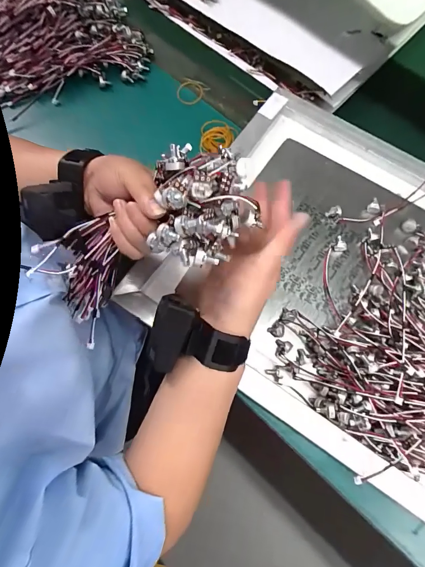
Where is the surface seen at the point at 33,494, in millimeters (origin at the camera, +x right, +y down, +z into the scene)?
(-114, 134, 213)

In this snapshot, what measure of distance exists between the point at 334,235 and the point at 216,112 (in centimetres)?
26.8

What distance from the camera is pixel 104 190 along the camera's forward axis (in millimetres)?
305

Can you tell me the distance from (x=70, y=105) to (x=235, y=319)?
1.523 ft

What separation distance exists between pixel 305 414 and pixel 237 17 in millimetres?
601

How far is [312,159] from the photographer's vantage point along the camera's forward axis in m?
0.520

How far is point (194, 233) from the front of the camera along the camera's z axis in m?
0.266

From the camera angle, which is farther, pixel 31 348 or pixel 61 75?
pixel 61 75

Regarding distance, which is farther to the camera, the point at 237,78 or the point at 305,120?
the point at 237,78

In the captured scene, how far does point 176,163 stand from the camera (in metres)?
0.270

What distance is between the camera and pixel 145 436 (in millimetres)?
329

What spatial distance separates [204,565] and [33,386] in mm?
1355

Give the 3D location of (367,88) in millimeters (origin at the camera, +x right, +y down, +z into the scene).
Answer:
(256, -323, 557)

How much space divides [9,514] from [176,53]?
25.52 inches

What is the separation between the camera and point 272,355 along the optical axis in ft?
1.415

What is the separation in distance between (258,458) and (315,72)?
3.434 feet

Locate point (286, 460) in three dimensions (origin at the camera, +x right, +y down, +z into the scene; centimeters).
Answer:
(23.3, 55.6, 105.4)

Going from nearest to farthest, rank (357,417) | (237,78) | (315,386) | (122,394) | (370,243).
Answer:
(357,417) < (315,386) < (370,243) < (122,394) < (237,78)

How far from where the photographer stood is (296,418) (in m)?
0.390

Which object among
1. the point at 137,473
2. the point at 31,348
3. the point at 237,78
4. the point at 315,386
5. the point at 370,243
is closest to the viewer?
the point at 31,348

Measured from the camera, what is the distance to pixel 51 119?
0.534 meters

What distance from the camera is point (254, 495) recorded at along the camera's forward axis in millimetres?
1251
